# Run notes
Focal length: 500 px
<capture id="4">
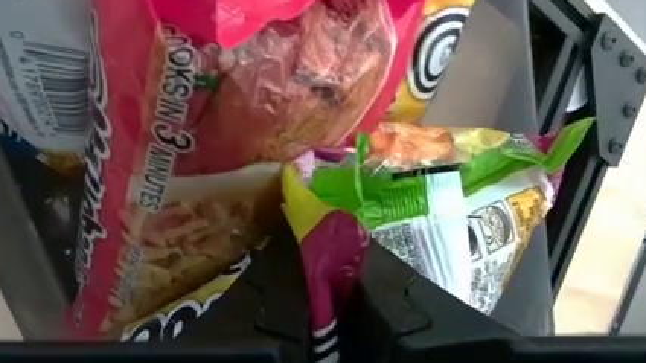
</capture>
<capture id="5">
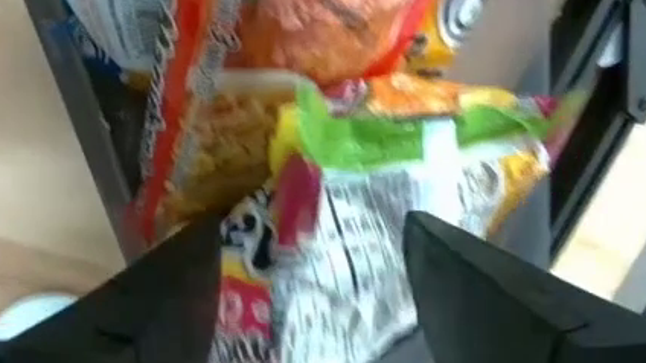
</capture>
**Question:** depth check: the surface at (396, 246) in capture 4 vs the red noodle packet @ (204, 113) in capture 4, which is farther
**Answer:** the surface at (396, 246) in capture 4

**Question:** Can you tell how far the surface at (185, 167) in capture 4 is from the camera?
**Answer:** Depth: 8.3 cm.

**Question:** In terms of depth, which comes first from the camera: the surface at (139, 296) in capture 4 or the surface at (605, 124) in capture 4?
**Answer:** The surface at (139, 296) in capture 4 sits closer.

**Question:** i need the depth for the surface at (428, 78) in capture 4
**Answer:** Looks like 11.4 cm.

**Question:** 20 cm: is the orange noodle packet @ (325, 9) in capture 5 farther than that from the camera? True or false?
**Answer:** false

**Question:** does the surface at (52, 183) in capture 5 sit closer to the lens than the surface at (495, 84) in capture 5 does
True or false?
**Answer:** true

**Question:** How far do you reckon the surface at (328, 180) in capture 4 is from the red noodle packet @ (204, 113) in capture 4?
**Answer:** roughly 3.1 cm

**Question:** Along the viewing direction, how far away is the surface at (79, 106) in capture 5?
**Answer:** I'd estimate 17.3 cm.

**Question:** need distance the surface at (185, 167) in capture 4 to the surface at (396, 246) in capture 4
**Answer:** ~4.7 cm

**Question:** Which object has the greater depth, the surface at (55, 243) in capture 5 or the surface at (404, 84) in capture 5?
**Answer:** the surface at (55, 243) in capture 5

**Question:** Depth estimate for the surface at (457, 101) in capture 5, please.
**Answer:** Approximately 13.0 cm.

